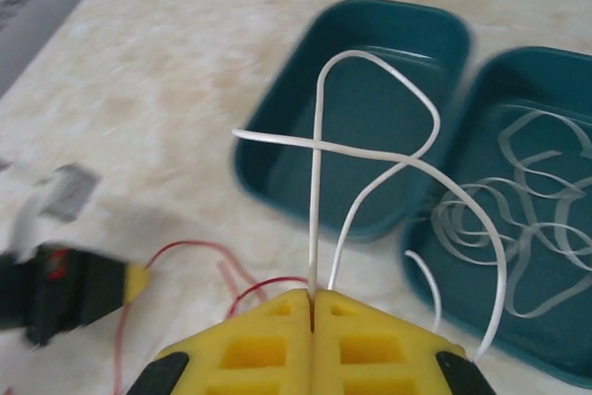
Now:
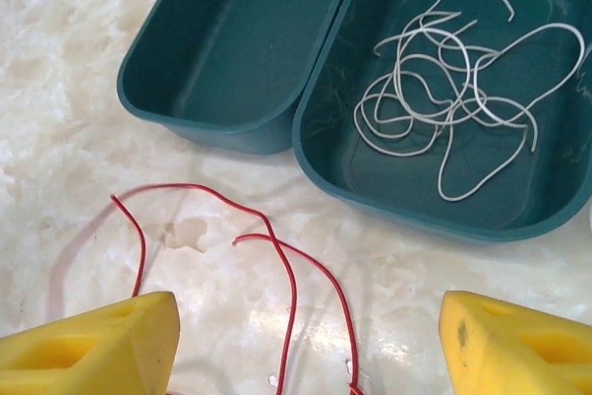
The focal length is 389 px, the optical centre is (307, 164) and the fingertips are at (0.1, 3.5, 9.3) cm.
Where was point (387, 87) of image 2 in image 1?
[470, 197]
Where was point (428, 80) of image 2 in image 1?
[508, 199]
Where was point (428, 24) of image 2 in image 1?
[513, 145]
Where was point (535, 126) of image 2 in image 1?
out of view
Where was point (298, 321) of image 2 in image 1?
out of view
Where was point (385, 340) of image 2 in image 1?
out of view
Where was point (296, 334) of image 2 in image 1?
out of view
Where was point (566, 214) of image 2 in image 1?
out of view
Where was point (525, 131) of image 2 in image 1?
out of view
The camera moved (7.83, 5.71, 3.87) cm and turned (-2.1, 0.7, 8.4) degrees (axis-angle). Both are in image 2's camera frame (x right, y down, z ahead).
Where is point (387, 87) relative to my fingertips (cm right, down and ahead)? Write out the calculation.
Match in image 1: (470, 197)
Lens distortion: small
With the camera's turn undone = (470, 197) rotated by (2.1, -0.7, -8.4) degrees = (466, 159)
Disparity in x = 466 - 387 = 79 px
Pixels from centre = 466 - 307 = 159 px
Depth = (focal length * move right - pixels from centre * move ahead) / disparity = (389 * 7.83 - 159 * 3.87) / 79 = (3045.87 - 615.33) / 79 = 2430.54 / 79 = 30.8 cm
Right of the camera ~ 6.5 cm
Down from the camera ~ -6.2 cm
From the fingertips = (right, down, depth) - fingertips = (6.5, -6.2, 30.8) - (0.1, 3.5, 9.3) = (6.4, -9.7, 21.5) cm
Between the fingers? no
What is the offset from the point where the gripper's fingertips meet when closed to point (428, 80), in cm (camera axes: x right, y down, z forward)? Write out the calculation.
Match in image 1: (508, 199)
Lens distortion: small
With the camera's turn undone = (508, 199) rotated by (2.1, -0.7, -8.4) degrees = (504, 155)
Disparity in x = 504 - 428 = 76 px
Pixels from centre = 504 - 307 = 197 px
Depth = (focal length * move right - pixels from centre * move ahead) / disparity = (389 * 7.83 - 197 * 3.87) / 76 = (3045.87 - 762.39) / 76 = 2283.48 / 76 = 30.0 cm
Right of the camera = (x - centre x) * depth / focal length = (428 - 307) * 30.0 / 389 = 9.3 cm
Down from the camera = (y - centre y) * depth / focal length = (80 - 164) * 30.0 / 389 = -6.5 cm
From the fingertips = (right, down, depth) - fingertips = (9.3, -6.5, 30.0) - (0.1, 3.5, 9.3) = (9.2, -10.0, 20.7) cm
Between the fingers? no
